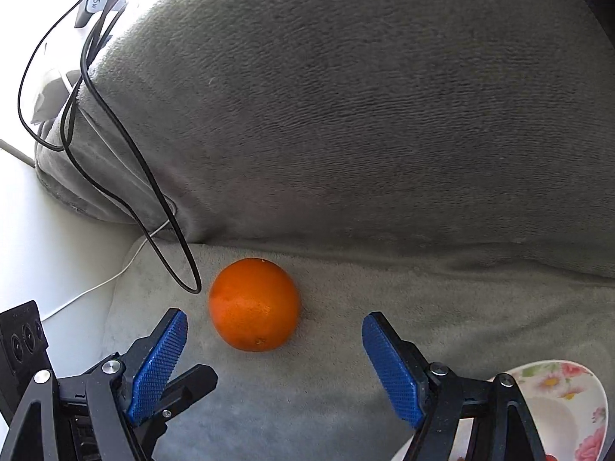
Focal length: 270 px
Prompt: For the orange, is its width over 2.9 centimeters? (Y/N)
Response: Y

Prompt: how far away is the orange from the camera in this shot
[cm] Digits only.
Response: 15.7

